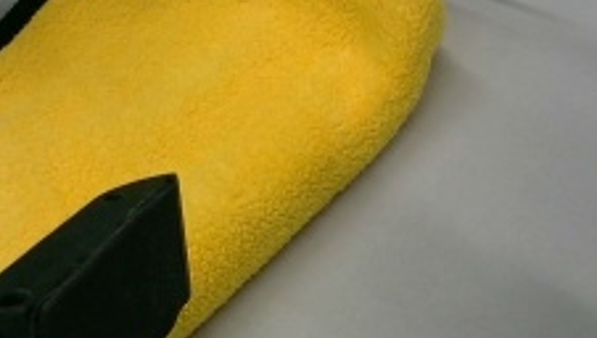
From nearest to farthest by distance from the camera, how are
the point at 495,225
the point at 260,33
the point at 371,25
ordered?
the point at 495,225 → the point at 371,25 → the point at 260,33

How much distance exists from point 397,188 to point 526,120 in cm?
4.5

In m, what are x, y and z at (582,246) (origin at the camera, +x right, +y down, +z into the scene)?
(0.073, 0.020, 0.138)

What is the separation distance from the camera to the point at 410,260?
15.3cm

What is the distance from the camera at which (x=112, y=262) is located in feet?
0.25

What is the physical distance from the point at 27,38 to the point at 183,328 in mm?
131

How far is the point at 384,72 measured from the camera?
166 mm

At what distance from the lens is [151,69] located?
0.656 feet

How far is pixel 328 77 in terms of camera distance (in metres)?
0.17

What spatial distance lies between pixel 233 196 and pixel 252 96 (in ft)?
0.12

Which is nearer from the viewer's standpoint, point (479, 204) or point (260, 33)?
point (479, 204)

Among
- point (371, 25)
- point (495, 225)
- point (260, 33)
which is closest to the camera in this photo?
point (495, 225)

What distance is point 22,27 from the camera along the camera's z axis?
22.6cm

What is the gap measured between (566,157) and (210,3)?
130 millimetres

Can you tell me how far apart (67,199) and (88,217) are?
106 mm

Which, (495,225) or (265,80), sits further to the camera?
(265,80)

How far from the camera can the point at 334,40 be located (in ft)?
0.60

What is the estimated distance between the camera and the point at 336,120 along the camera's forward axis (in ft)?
0.54

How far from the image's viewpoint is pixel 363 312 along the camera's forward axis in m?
0.15

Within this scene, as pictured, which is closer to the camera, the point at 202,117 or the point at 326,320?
the point at 326,320

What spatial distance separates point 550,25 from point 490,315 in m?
0.10

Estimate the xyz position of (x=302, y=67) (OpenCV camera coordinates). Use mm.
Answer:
(2, -32, 180)

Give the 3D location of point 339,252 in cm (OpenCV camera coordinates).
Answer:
(1.2, 2.3, 16.2)
